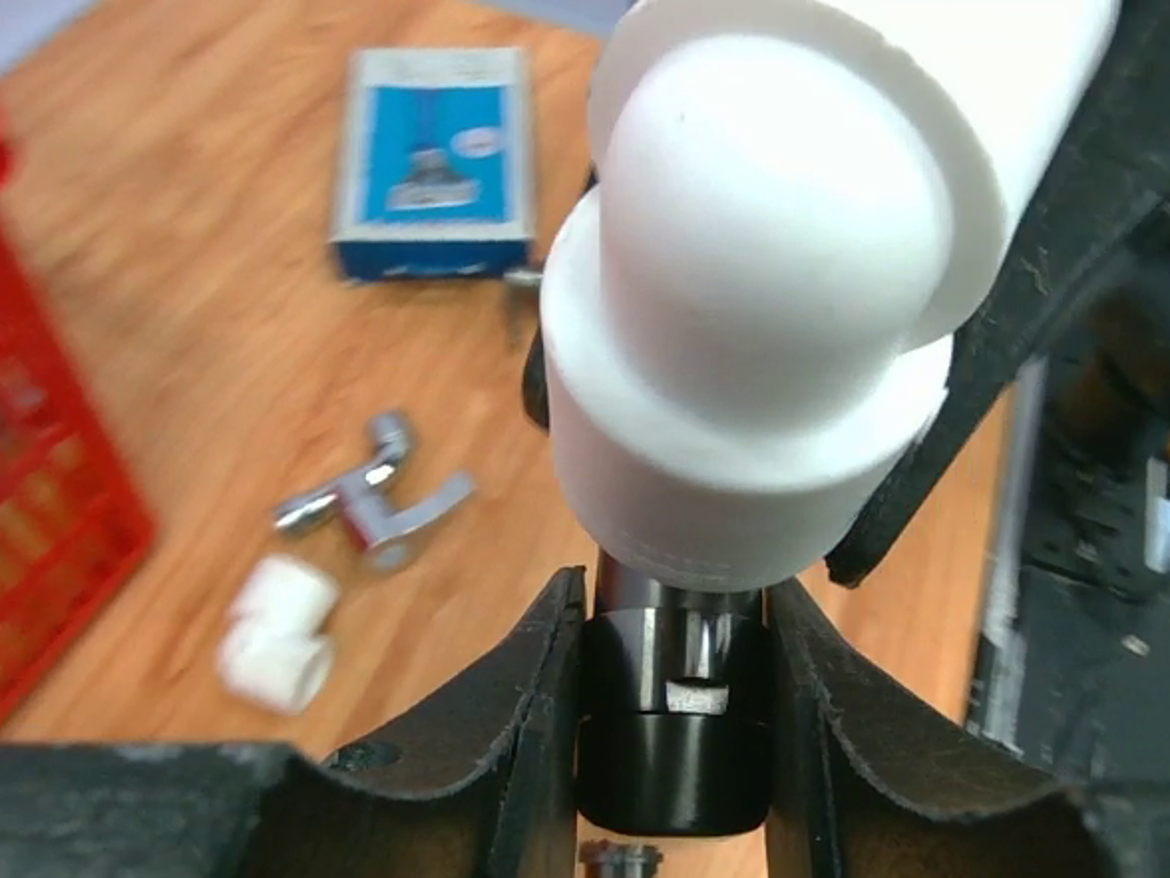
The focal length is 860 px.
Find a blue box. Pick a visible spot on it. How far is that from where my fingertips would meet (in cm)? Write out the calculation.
Where the fingertips would meet: pixel (677, 587), depth ~ 14.9 cm
Blue box: pixel (432, 218), depth ~ 50.8 cm
Forward = object depth - fingertip depth = 50.8 - 14.9 = 35.9 cm
Right of the fingertips ~ -14.9 cm
Down from the fingertips ~ -17.6 cm
Distance = sqrt(forward**2 + right**2 + down**2) = sqrt(35.9**2 + (-14.9)**2 + (-17.6)**2) = 42.7 cm
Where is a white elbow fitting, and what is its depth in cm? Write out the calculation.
Position in the image: (275, 648)
Opposite edges: (259, 704), (306, 564)
Span in pixels = sqrt((306 - 259)**2 + (704 - 564)**2) = 148 px
Real span ~ 6.2 cm
Distance = focal length * real span / span in pixels = 860 * 6.2 / 148 = 36.0 cm
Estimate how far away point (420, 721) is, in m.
0.082
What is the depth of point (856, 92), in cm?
6.8
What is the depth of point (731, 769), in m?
0.120
